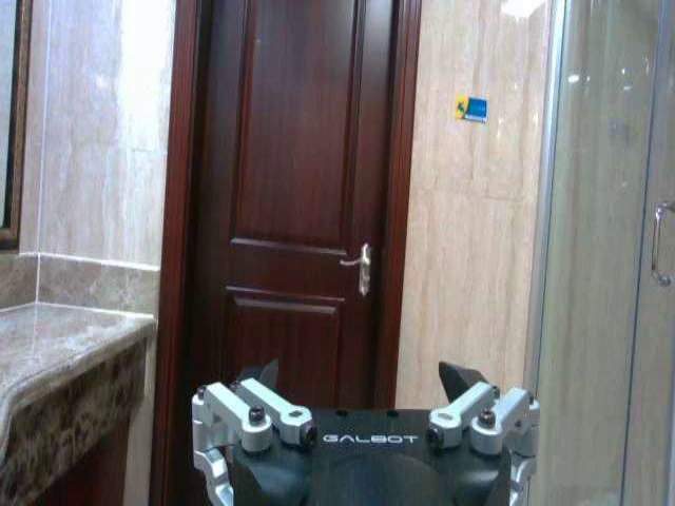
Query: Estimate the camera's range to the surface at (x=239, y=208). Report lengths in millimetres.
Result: 1237 millimetres
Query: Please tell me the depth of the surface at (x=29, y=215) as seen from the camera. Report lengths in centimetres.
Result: 104.4 centimetres
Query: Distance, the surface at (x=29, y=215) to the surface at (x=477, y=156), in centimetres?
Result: 149.1 centimetres
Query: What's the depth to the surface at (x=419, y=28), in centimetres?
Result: 120.1 centimetres
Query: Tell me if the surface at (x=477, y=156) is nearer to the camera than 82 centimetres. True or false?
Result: false
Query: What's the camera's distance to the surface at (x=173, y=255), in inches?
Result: 43.5 inches
